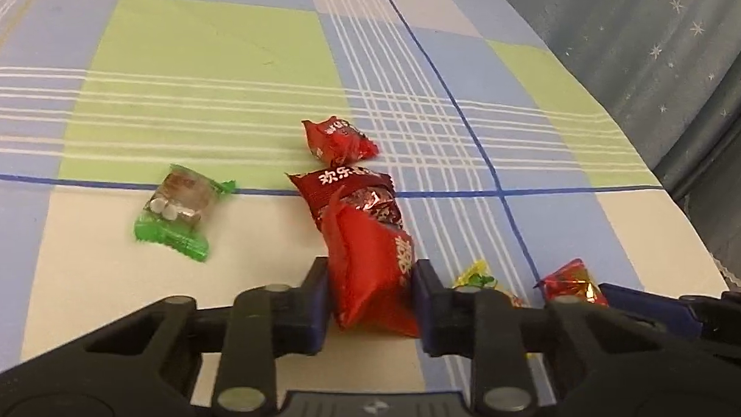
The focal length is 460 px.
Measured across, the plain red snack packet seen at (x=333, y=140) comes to 2.8 cm.
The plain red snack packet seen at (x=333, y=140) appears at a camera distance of 20.7 cm.
